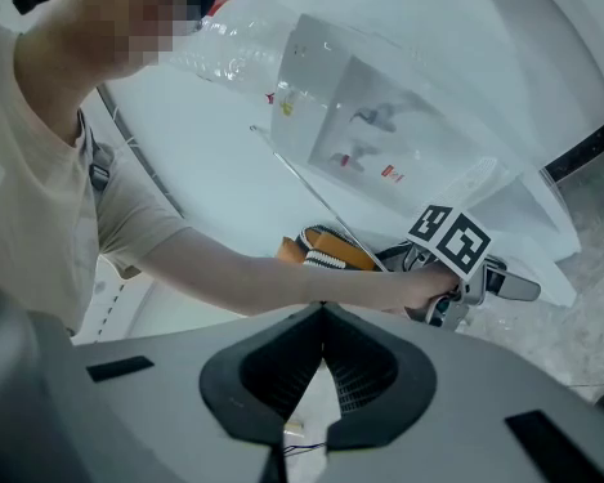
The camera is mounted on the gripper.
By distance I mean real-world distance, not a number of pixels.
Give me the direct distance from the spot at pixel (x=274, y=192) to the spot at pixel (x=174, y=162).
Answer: Around 1.21 m.
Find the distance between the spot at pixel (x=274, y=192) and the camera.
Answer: Around 1.21 m.
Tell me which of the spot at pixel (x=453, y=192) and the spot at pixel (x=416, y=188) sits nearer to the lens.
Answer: The spot at pixel (x=453, y=192).
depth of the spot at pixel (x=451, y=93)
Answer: Around 0.18 m.
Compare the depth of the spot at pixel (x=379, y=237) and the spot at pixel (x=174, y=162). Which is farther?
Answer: The spot at pixel (x=174, y=162).
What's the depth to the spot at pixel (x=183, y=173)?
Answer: Around 1.73 m.
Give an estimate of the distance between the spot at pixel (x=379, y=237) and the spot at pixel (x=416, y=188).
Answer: Around 0.80 m.
